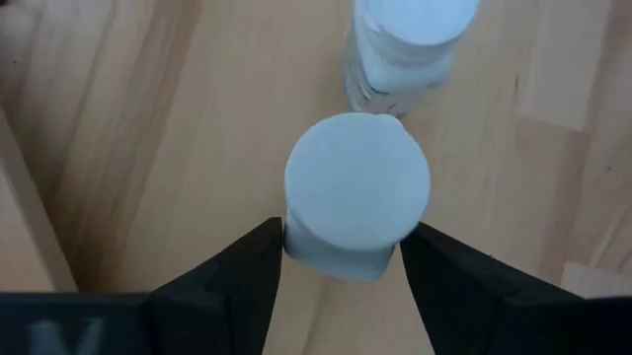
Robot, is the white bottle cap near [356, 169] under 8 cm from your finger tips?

Yes.

